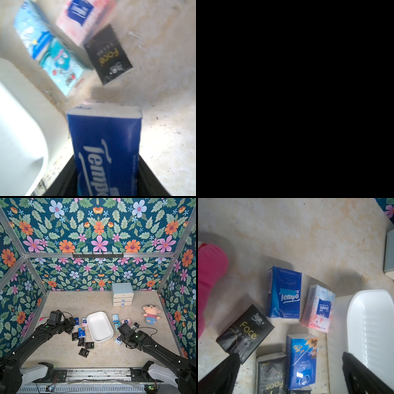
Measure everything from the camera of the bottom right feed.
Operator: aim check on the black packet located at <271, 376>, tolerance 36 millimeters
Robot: No
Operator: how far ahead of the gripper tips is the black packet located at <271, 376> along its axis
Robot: About 31 millimeters
